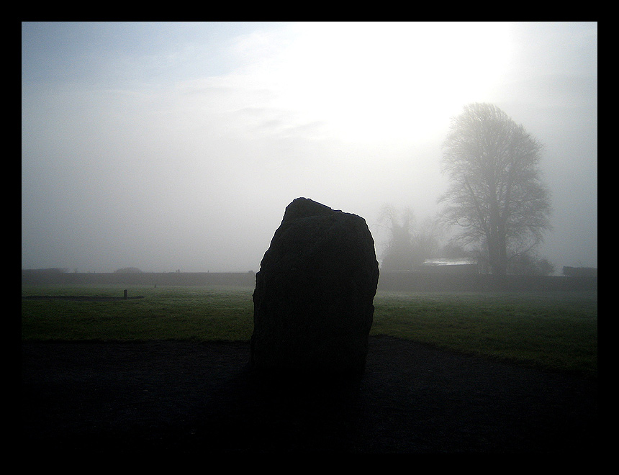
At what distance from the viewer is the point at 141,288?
30.5 meters

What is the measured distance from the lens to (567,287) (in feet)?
89.8

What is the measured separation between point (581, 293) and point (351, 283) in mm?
27153

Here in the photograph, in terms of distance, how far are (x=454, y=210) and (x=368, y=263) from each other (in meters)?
24.1

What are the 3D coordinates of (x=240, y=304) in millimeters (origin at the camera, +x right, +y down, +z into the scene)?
(-3428, 3321, 17875)

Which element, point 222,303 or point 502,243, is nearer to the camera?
point 222,303

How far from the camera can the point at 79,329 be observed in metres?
11.9

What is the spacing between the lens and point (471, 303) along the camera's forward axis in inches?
730

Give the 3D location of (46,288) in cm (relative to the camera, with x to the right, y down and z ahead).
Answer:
(-2303, 444, 3170)

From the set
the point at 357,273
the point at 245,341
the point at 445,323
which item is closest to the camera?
the point at 357,273

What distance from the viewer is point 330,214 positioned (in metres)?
7.59

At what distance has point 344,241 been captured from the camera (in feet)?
22.6

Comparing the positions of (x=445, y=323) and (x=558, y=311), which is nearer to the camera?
(x=445, y=323)

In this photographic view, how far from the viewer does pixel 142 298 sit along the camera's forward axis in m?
21.1

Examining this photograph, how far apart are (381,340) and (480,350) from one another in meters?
2.68

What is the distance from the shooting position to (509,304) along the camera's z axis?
18.5 meters

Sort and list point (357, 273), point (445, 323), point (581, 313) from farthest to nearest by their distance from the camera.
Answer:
point (581, 313) → point (445, 323) → point (357, 273)

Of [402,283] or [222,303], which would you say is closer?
[222,303]

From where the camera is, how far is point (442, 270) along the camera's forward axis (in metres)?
36.6

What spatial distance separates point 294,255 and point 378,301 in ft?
45.0

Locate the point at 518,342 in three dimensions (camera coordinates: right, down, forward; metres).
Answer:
(5.75, 2.90, 9.96)

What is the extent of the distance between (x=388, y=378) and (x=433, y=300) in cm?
1448

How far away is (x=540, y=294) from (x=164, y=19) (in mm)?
28388
